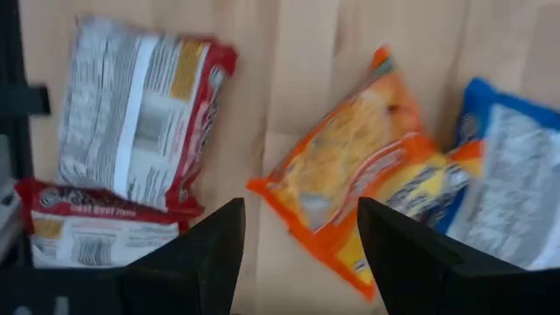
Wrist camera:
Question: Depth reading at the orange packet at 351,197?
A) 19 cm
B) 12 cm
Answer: A) 19 cm

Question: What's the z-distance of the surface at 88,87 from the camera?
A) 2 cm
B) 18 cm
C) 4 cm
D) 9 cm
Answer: B) 18 cm

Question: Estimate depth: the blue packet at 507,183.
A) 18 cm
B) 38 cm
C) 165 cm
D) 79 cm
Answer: A) 18 cm

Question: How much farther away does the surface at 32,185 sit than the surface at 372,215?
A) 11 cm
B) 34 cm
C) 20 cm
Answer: A) 11 cm

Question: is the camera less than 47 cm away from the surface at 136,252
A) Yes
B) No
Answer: A) Yes

